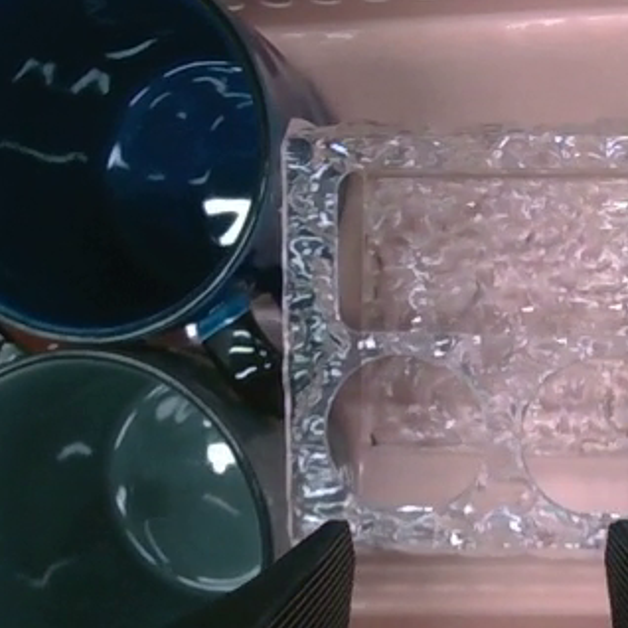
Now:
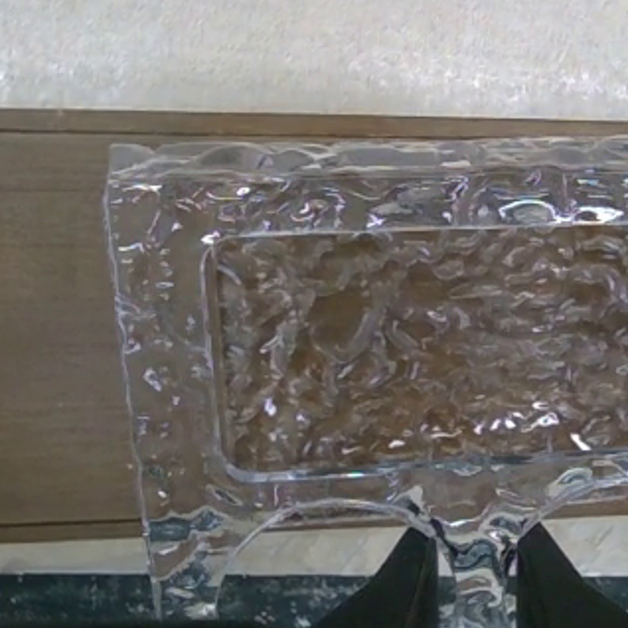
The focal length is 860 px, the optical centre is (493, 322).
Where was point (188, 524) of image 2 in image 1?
moved
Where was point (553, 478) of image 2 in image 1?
moved
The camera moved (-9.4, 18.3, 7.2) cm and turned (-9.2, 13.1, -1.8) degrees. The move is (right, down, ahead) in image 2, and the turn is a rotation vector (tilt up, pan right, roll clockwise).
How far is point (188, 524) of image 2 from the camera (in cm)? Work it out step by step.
Match in image 1: it moved, so can't triangulate
Estimated depth ≈ 13.0 cm
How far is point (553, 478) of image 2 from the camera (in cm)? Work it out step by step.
Match in image 1: it moved, so can't triangulate
Estimated depth ≈ 13.6 cm
